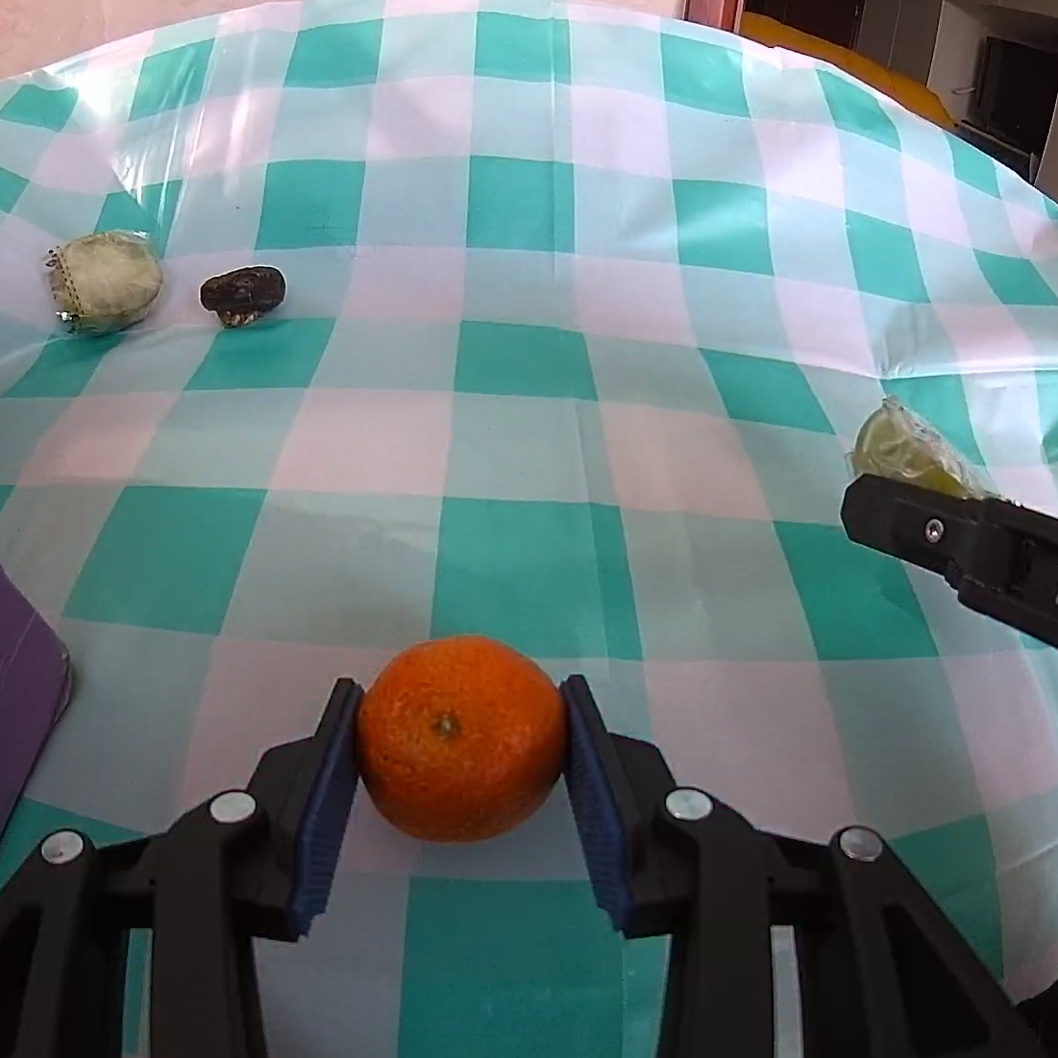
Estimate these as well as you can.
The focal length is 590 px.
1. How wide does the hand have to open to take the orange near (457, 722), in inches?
I'd estimate 1.4 in.
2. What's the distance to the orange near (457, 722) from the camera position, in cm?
About 9.6 cm.
